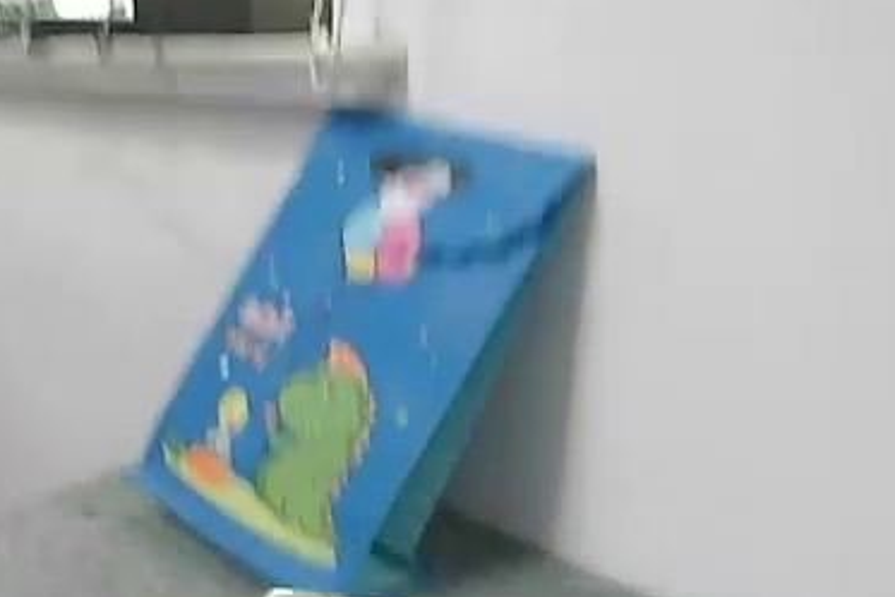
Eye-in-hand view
What length does the blue gift bag have, in centimeters? Tell me briefly.
It measures roughly 23.5 cm.

Give me the depth of the blue gift bag. [centimeters] Tell me briefly.
Roughly 53.5 cm from the viewpoint.

